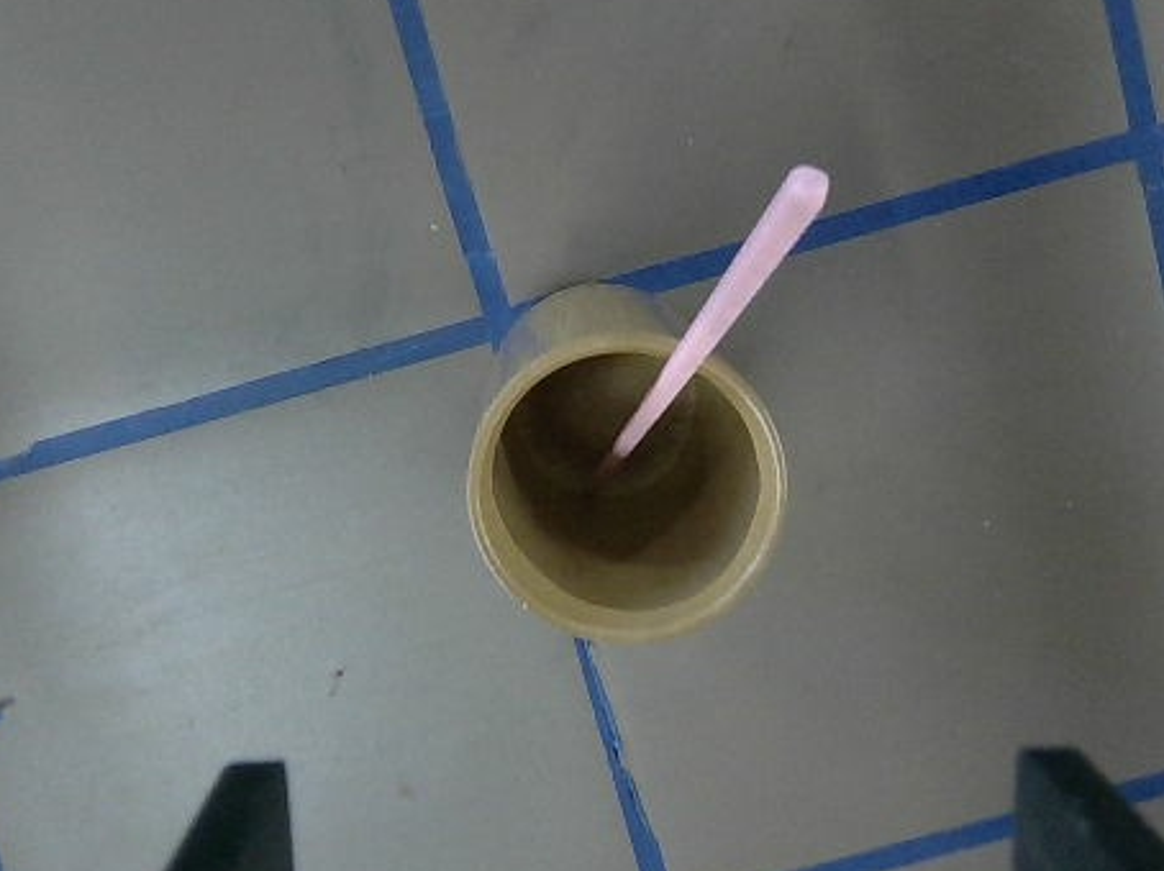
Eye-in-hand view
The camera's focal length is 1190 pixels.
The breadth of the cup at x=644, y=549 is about 3 inches.
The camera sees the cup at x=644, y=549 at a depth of 14 inches.
